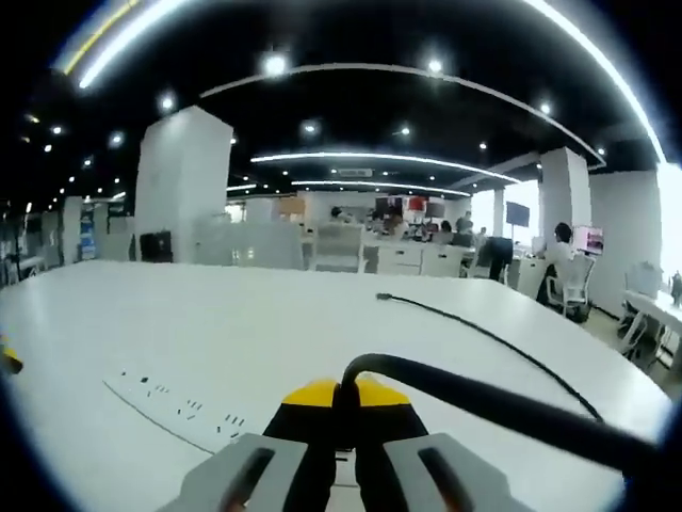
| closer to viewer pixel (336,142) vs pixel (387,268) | Pixel (387,268). |
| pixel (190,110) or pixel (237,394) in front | Pixel (237,394). |
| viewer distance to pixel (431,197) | 5.62 m. |
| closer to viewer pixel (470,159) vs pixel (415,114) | Pixel (415,114). |
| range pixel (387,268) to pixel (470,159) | 4.39 m. |
